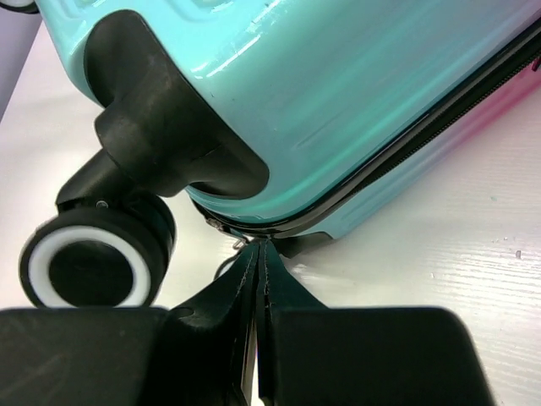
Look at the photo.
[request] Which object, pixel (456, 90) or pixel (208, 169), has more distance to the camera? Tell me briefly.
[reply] Of pixel (456, 90) and pixel (208, 169), the camera is farther from pixel (456, 90).
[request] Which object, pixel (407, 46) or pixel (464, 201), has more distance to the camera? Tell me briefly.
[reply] Of pixel (407, 46) and pixel (464, 201), the camera is farther from pixel (464, 201).
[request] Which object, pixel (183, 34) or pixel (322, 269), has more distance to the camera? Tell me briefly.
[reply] Of pixel (183, 34) and pixel (322, 269), the camera is farther from pixel (322, 269).
